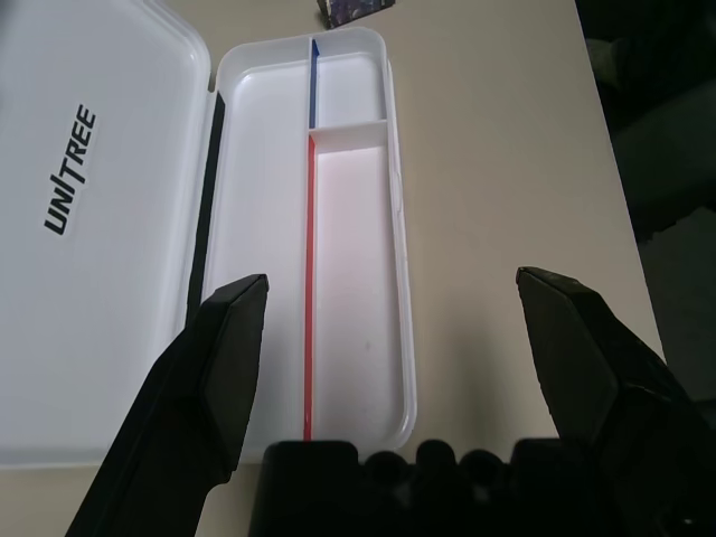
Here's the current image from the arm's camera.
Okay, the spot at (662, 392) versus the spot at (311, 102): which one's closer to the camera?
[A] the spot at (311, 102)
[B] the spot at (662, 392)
B
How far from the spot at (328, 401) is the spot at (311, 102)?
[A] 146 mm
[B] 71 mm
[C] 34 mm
A
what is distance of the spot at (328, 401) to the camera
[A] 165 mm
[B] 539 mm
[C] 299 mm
A
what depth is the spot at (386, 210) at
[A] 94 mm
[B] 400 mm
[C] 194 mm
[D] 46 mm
C
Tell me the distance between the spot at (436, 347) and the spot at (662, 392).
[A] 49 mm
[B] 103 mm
B
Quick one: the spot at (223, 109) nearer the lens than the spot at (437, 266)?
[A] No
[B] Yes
A
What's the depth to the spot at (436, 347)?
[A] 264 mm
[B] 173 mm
B
